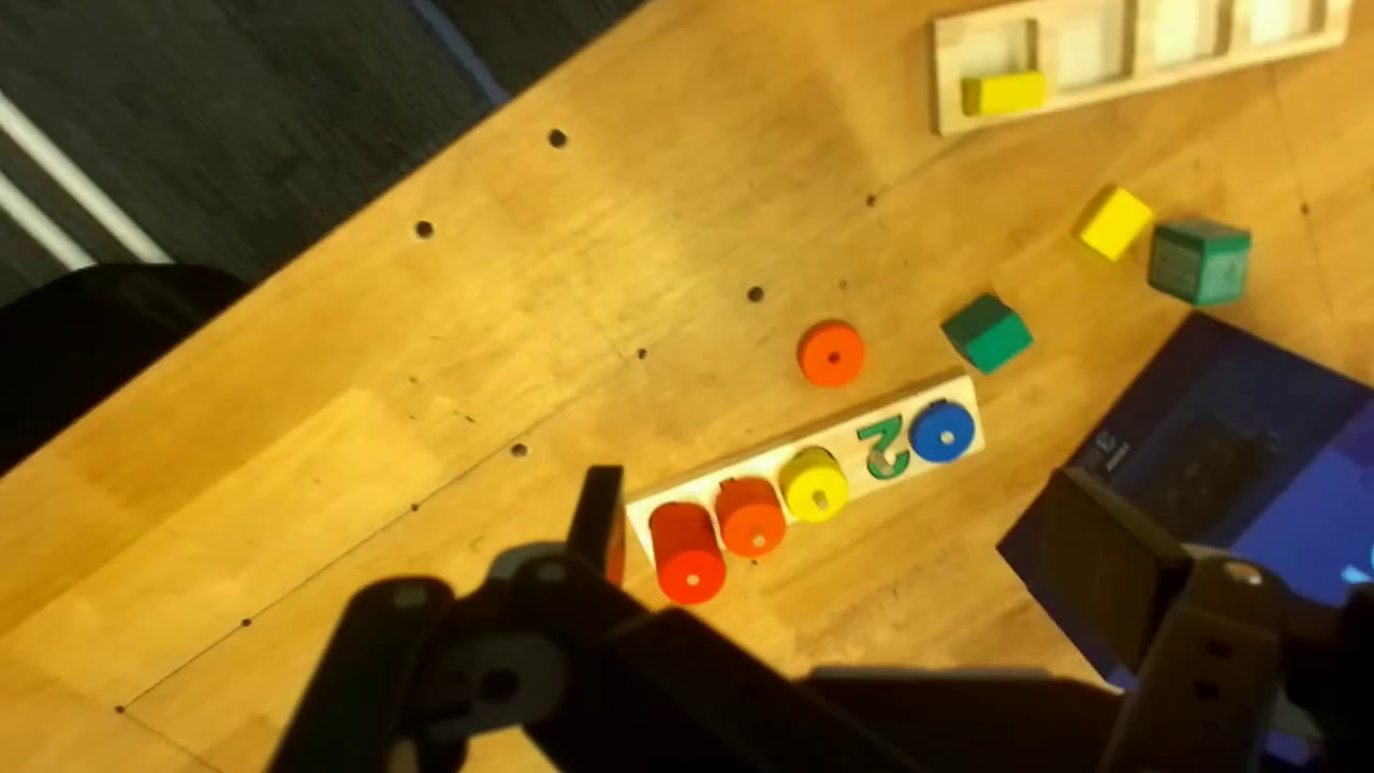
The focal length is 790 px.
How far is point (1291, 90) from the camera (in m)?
0.421
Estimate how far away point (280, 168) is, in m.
1.205
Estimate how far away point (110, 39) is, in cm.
109.7
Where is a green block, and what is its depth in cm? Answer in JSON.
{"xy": [991, 335], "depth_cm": 42.4}
